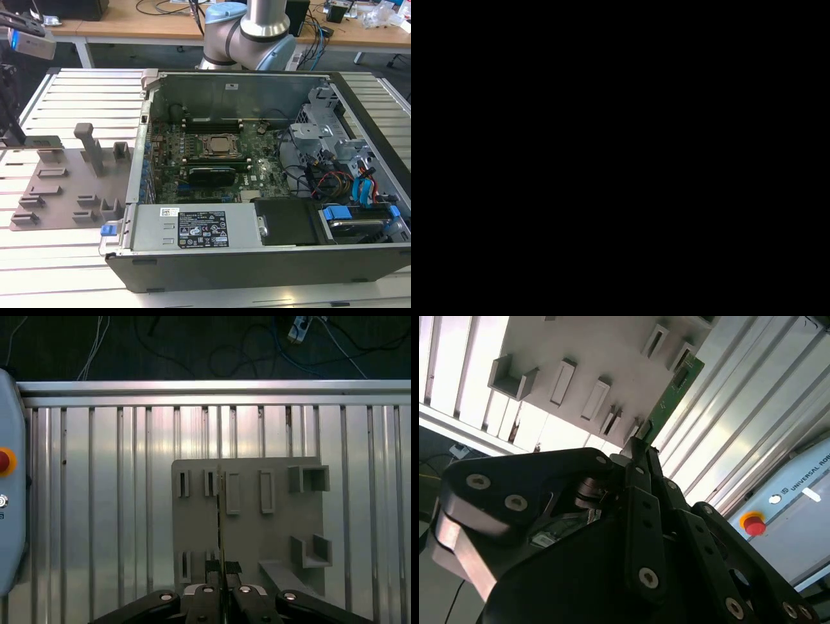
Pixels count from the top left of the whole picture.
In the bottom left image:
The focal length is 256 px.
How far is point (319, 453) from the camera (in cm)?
36.2
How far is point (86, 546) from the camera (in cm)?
35.0
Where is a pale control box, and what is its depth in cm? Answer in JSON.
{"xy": [13, 509], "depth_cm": 31.7}
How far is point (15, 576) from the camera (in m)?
0.325
